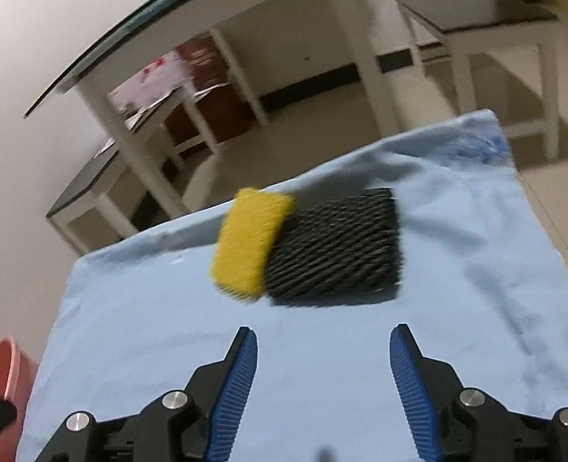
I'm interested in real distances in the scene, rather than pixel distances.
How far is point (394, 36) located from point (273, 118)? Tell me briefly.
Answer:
Estimated: 797 mm.
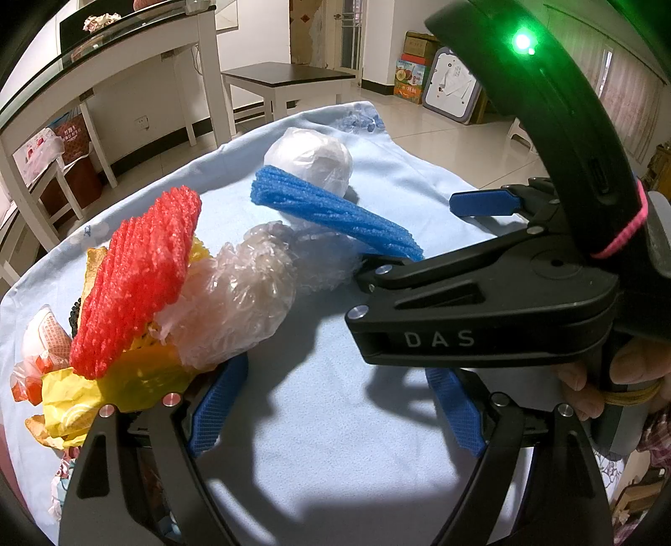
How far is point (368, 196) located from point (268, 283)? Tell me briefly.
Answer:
Estimated: 134 mm.
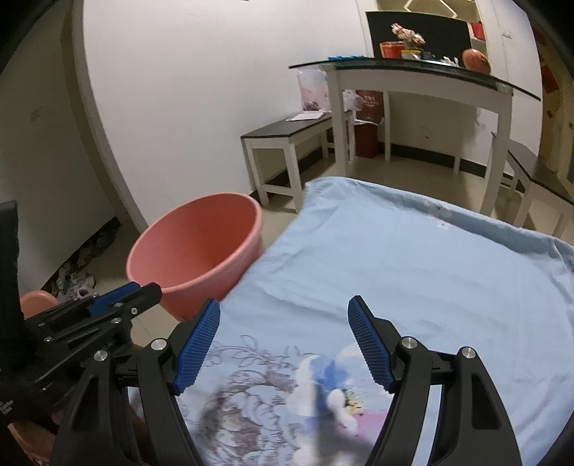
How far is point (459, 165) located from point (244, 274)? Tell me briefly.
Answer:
Estimated: 1843 mm.
